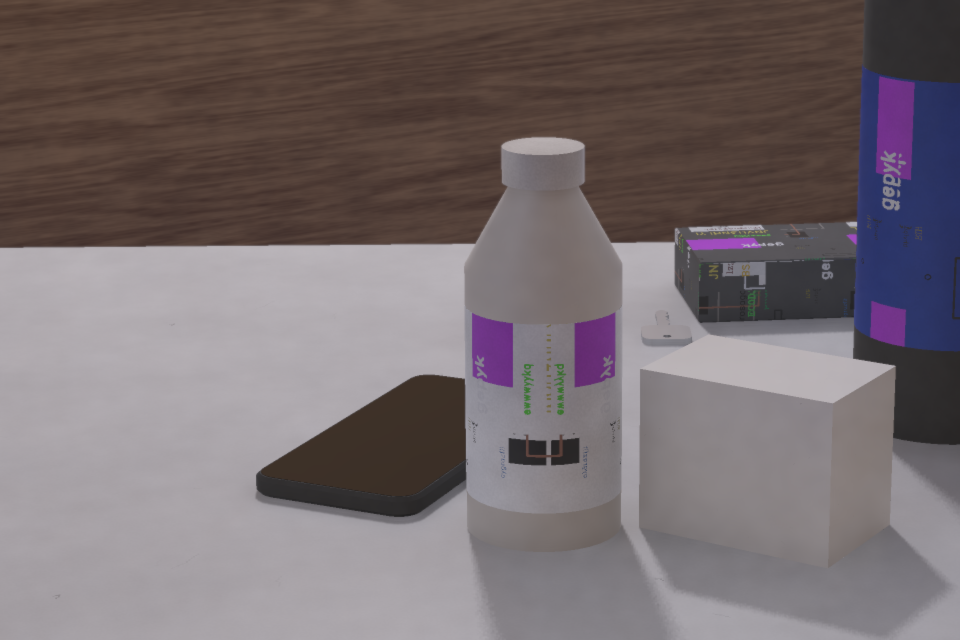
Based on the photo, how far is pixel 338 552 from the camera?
0.942 m

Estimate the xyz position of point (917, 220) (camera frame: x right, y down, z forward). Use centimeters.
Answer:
(17.5, -4.0, 103.0)

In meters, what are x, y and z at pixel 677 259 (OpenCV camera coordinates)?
(0.098, -0.030, 1.279)

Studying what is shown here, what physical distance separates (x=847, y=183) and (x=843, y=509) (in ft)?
10.081

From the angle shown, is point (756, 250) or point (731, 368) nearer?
point (731, 368)

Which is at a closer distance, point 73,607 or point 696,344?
point 73,607

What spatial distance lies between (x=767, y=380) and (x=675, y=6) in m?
2.838

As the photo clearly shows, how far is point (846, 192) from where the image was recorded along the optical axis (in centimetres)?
395.8

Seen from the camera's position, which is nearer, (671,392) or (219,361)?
(671,392)

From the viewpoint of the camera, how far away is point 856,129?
12.921ft

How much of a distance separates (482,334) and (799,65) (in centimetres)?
299.3

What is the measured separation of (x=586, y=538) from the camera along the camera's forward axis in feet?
3.094

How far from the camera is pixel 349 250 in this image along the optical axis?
1365 mm

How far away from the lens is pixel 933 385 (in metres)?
1.046

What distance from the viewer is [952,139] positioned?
1.017m

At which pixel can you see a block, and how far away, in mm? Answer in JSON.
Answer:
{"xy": [766, 448], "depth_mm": 924}

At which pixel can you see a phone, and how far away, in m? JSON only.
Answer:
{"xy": [381, 453], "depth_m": 1.023}

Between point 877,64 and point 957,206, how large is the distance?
0.214ft

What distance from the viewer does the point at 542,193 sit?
36.19 inches
